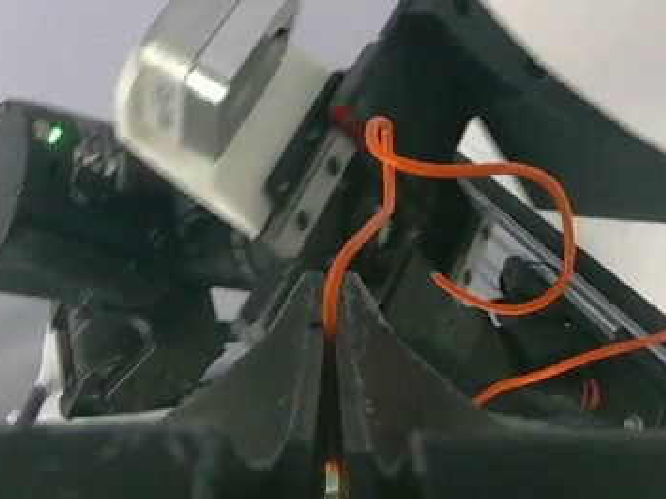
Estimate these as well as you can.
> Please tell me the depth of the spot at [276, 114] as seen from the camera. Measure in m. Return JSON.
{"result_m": 0.213}
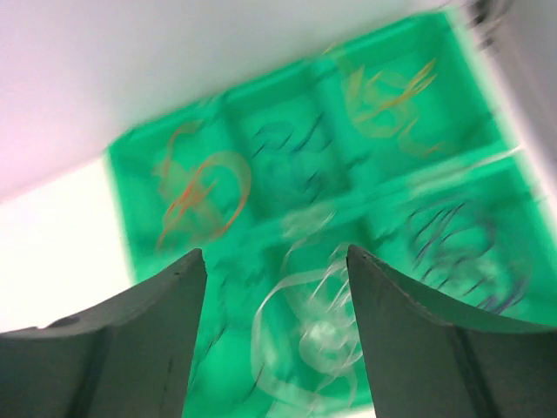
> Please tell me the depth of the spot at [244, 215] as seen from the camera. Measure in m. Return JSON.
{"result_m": 0.312}
